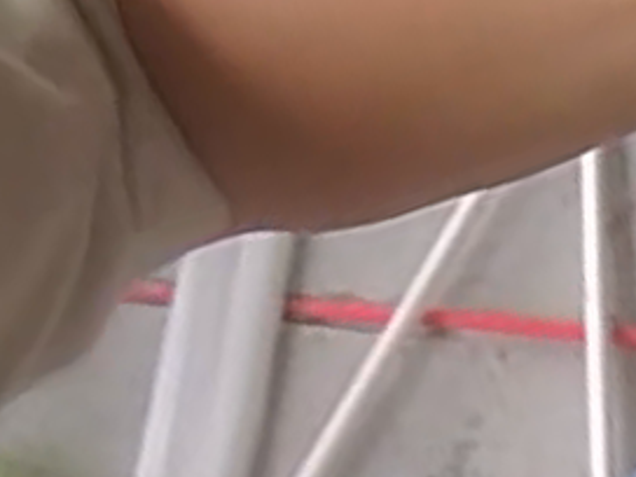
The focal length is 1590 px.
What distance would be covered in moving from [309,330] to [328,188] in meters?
1.40

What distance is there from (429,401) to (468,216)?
0.691 ft

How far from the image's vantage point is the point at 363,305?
175.6cm

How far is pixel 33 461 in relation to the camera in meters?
1.64

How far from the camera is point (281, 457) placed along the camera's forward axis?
173.8 centimetres

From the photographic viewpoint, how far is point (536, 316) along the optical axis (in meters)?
1.76

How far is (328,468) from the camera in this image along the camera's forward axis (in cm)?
170.1

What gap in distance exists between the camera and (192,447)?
5.616 ft

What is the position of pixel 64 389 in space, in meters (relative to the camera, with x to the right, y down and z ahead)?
(-0.267, 0.161, 1.716)

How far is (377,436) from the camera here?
5.616ft

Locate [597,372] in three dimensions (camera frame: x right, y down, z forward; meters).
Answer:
(0.304, 0.146, 1.709)

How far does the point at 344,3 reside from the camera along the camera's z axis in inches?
13.28

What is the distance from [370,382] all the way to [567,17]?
4.848 feet

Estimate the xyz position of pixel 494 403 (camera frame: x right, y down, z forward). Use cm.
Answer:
(19.2, 18.0, 172.2)

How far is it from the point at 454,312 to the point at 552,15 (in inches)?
58.54

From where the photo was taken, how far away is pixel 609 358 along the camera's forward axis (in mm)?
1720

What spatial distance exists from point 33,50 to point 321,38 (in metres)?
0.06

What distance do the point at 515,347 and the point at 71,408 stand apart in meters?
0.48
